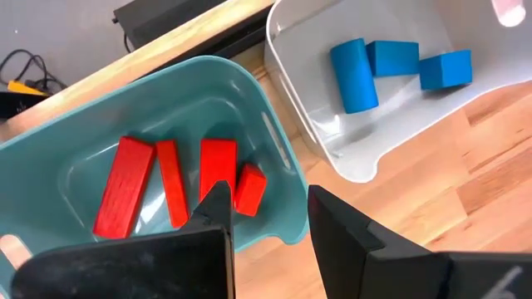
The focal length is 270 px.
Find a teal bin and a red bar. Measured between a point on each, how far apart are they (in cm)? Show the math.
Teal bin: at (200, 100), depth ≈ 24.2 cm
Red bar: at (135, 152), depth ≈ 22.8 cm
Gap in the image plane ≈ 7.0 cm
Depth gap = 24.2 - 22.8 = 1.4 cm
Straight-line distance = sqrt(gap in the image plane^2 + depth gap^2) = sqrt(7.0^2 + 1.4^2) = 7.1 cm
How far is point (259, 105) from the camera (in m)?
0.196
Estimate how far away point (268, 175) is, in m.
0.256
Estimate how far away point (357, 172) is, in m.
0.202
